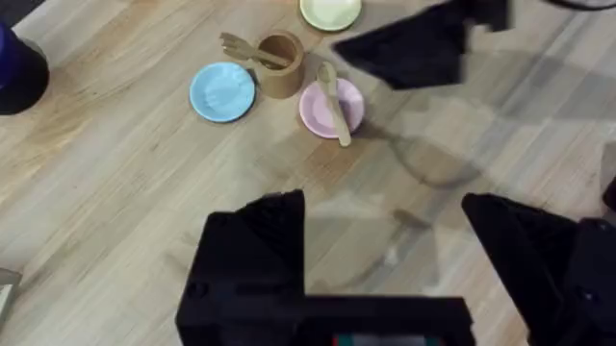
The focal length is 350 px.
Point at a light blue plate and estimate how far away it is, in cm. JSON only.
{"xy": [223, 83], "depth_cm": 44.0}
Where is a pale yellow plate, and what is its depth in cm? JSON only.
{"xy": [330, 14], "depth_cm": 46.1}
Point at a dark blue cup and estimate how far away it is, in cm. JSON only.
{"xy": [24, 70], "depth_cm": 40.7}
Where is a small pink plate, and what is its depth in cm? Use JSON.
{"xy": [315, 113], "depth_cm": 43.1}
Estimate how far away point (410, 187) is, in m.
0.416
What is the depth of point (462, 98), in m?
0.441
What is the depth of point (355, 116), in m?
0.425
